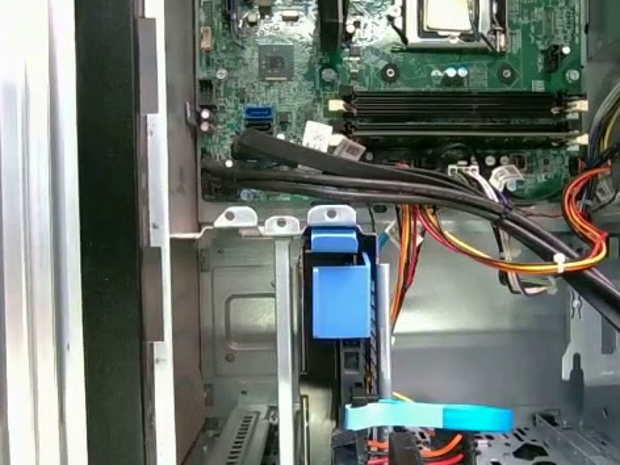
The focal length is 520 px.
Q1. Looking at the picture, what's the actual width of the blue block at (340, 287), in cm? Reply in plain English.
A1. The width across the blue block at (340, 287) works out to 2.1 centimeters.

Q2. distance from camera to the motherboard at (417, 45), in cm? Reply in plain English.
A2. The range from the camera to the motherboard at (417, 45) is 32.3 centimeters.

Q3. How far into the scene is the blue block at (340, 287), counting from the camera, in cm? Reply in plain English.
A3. In this image, the depth of the blue block at (340, 287) is roughly 18.6 centimeters.

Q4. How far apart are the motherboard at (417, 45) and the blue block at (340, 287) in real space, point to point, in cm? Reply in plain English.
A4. In the real scene, the motherboard at (417, 45) and the blue block at (340, 287) are separated by 20.1 centimeters, point to point.

